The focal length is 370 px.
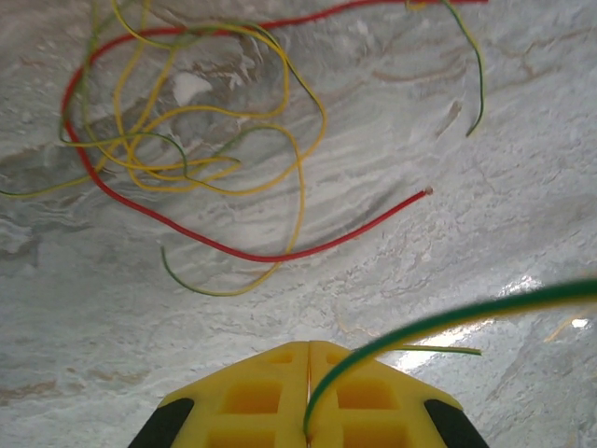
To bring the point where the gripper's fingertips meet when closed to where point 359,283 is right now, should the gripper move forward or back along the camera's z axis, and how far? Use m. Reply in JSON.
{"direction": "forward", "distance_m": 0.110}

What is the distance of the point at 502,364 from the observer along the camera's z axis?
19.9 cm

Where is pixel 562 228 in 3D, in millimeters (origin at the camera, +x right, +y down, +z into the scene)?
(144, 2, 200)

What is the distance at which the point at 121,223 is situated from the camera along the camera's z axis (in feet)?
0.68

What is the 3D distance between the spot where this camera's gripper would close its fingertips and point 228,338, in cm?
12.2

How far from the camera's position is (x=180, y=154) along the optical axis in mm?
207

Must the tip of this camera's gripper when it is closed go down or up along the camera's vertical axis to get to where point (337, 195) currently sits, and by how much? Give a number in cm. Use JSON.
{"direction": "up", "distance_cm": 5.1}

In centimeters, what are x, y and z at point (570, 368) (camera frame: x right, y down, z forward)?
(14.6, 7.8, 19.8)

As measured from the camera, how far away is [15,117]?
0.690 ft

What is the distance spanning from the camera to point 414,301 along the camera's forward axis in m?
0.20

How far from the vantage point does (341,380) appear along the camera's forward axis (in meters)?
0.07

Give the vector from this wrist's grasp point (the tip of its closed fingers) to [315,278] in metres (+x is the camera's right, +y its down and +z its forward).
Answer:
(0.006, -0.005, 0.110)

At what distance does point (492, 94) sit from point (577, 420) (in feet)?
0.60

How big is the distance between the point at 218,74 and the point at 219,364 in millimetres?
164

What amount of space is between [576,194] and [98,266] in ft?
0.89

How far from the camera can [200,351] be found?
204 millimetres

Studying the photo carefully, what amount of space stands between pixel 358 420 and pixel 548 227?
0.634 ft

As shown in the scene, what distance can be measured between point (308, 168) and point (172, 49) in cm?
10.5

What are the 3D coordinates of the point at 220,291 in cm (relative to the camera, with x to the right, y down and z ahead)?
(-4.6, 3.7, 20.4)

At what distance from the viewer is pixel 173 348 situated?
0.670ft

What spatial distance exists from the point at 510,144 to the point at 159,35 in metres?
0.21

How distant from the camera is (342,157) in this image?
205 millimetres
